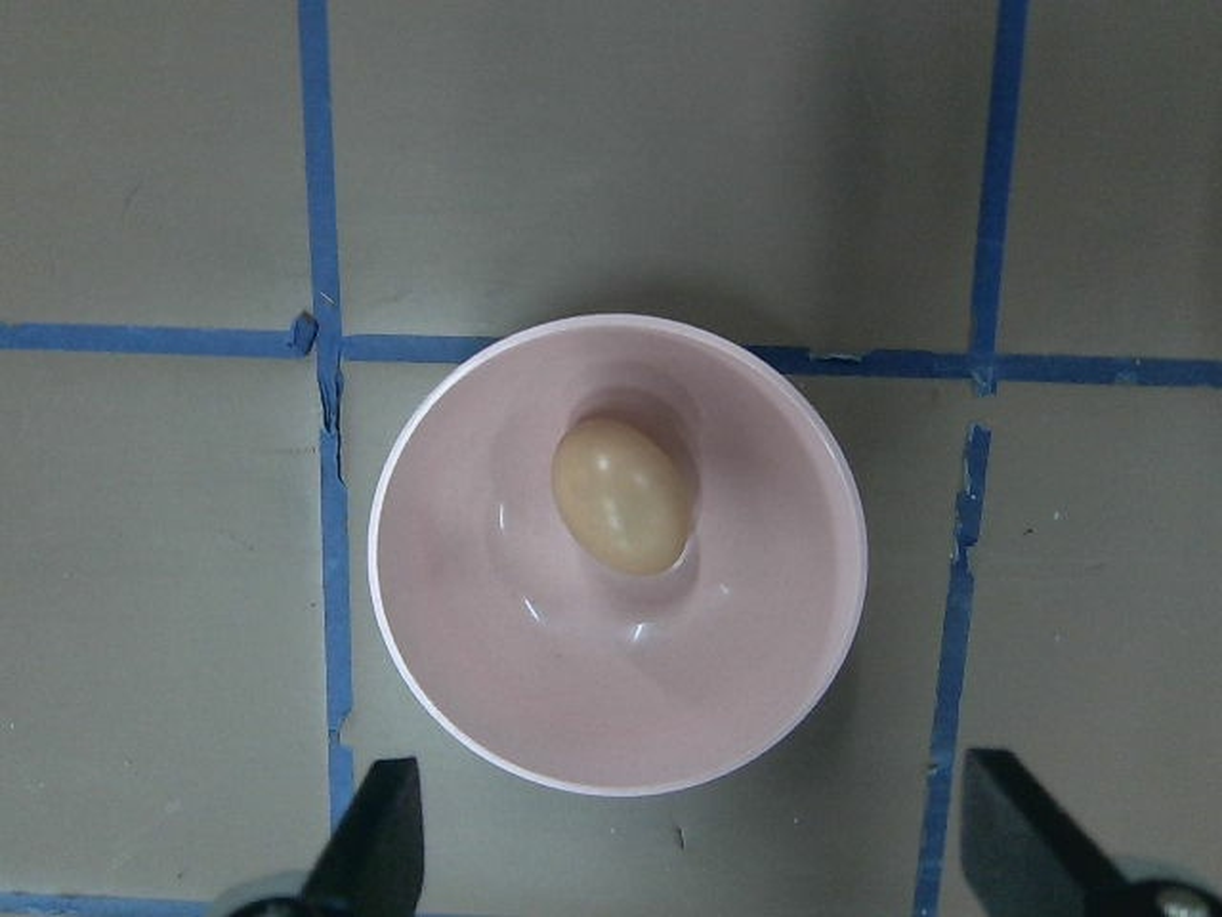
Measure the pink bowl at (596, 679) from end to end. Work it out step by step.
True span ≈ 14.9 cm
Edge pixels: (444, 382), (791, 729)
Span in pixels = √((791 - 444)² + (729 - 382)²) = 491 px
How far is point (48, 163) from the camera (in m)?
0.307
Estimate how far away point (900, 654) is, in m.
0.337
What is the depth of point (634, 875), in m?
0.356
